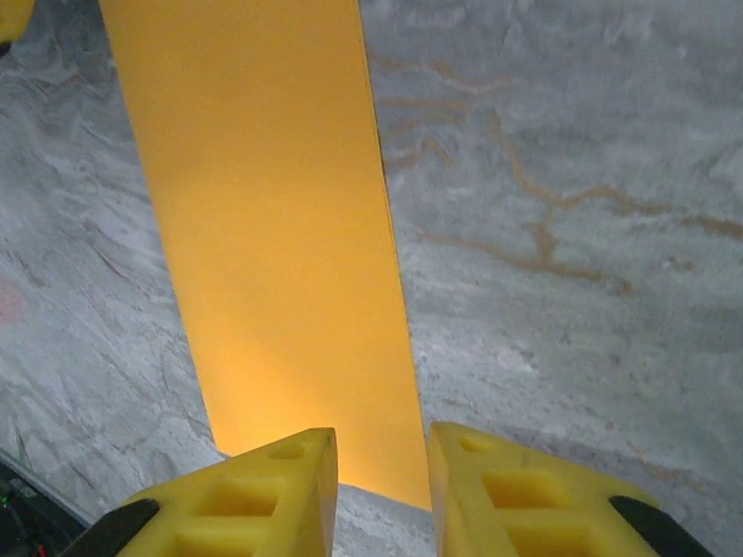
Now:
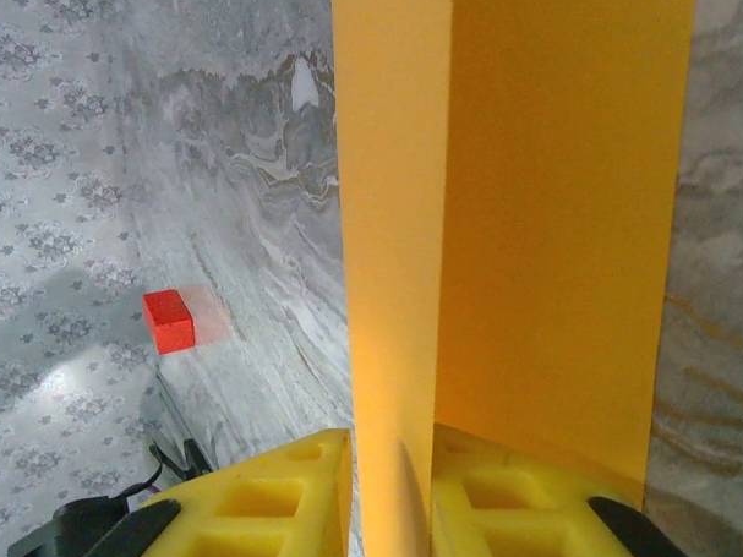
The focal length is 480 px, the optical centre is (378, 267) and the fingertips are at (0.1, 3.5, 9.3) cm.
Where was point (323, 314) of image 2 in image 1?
[124, 205]
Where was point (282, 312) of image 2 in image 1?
[80, 228]
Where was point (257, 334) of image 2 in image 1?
[56, 270]
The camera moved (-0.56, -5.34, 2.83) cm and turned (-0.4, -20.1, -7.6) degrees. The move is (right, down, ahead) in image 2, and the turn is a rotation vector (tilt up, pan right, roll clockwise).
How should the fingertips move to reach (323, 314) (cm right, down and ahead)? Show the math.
Same point in image 1: (124, 205)
Lens distortion: small
Corrected for the turn = (124, 205) rotated by (0.4, 20.1, 7.6) degrees = (321, 189)
Parallax in y = 189 − 314 = -125 px
Pixels from centre = 189 − 267 = -78 px
Depth = (focal length × move down − pixels from centre × move ahead) ÷ parallax = (480 × (-5.34) − (-78) × 2.83) ÷ (-125) = (-2563.2 − (-220.74)) ÷ (-125) = -2342.46 ÷ (-125) = 18.7 cm
Right of the camera = (x − centre x) × depth ÷ focal length = (323 − 378) × 18.7 ÷ 480 = -2.1 cm
Down from the camera = (y − centre y) × depth ÷ focal length = (314 − 267) × 18.7 ÷ 480 = 1.8 cm
From the fingertips = (right, down, depth) − fingertips = (-2.1, 1.8, 18.7) − (0.1, 3.5, 9.3) = (-2.2, -1.7, 9.4) cm
Between the fingers? no
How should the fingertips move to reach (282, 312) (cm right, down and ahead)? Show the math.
Same point in image 1: (80, 228)
Lens distortion: small
Corrected for the turn = (80, 228) rotated by (0.4, 20.1, 7.6) degrees = (284, 206)
Parallax in y = 206 − 312 = -106 px
Pixels from centre = 206 − 267 = -61 px
Depth = (focal length × move down − pixels from centre × move ahead) ÷ parallax = (480 × (-5.34) − (-61) × 2.83) ÷ (-106) = (-2563.2 − (-172.63)) ÷ (-106) = -2390.57 ÷ (-106) = 22.6 cm
Right of the camera = (x − centre x) × depth ÷ focal length = (282 − 378) × 22.6 ÷ 480 = -4.5 cm
Down from the camera = (y − centre y) × depth ÷ focal length = (312 − 267) × 22.6 ÷ 480 = 2.1 cm
From the fingertips = (right, down, depth) − fingertips = (-4.5, 2.1, 22.6) − (0.1, 3.5, 9.3) = (-4.6, -1.4, 13.3) cm
Between the fingers? no
